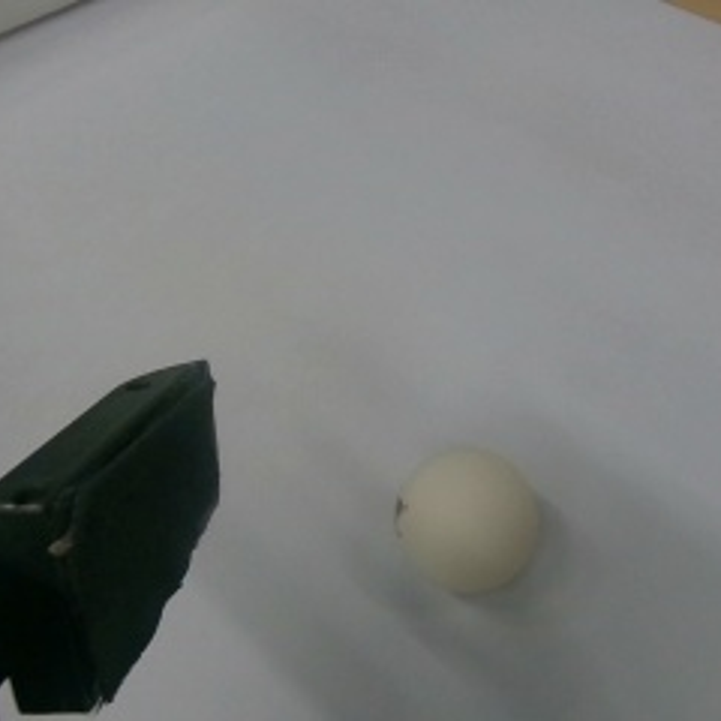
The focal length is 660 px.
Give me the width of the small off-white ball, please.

0.038 m

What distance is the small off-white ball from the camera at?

0.170 m

